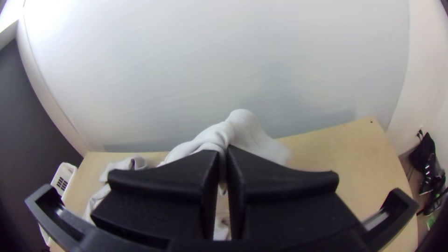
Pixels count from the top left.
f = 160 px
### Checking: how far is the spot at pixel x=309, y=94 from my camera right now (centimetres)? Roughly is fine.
42 cm

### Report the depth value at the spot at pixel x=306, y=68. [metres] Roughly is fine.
0.38 m

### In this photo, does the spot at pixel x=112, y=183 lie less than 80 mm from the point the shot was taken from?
Yes

